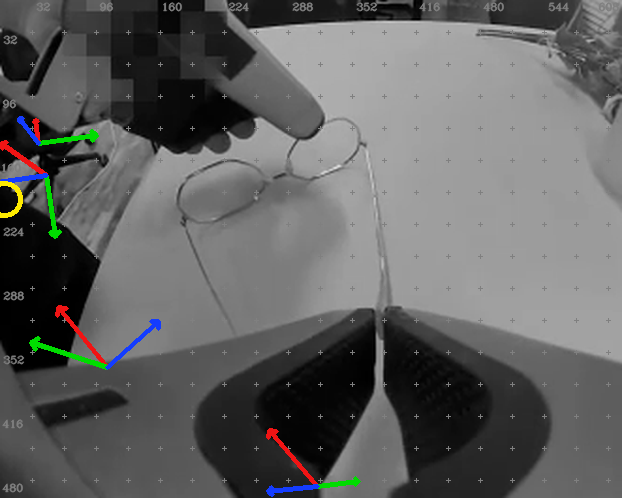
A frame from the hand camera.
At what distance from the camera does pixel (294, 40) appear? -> Estimated at 36.2 cm.
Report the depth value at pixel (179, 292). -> 17.3 cm.
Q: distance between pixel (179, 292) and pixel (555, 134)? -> About 32.5 cm, straight-line.
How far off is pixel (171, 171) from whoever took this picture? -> Depth: 23.3 cm.
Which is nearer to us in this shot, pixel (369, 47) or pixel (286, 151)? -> Pixel (286, 151), by the look of it.
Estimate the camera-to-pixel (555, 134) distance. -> I'd estimate 18.5 cm.
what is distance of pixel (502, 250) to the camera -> Roughly 14.7 cm.
